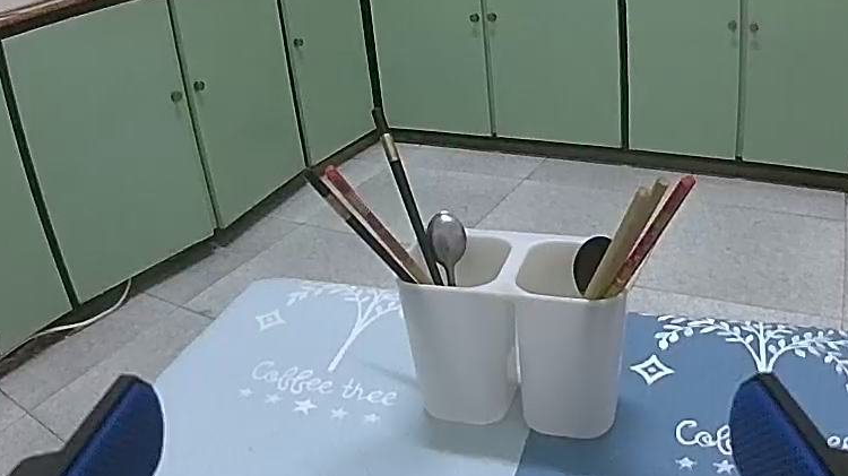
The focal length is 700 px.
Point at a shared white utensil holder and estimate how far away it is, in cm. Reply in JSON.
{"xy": [517, 321], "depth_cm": 42.9}
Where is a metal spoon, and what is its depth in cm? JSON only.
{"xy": [442, 230], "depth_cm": 48.7}
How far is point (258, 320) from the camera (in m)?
0.62
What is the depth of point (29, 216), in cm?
140.6
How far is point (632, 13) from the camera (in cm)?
194.8
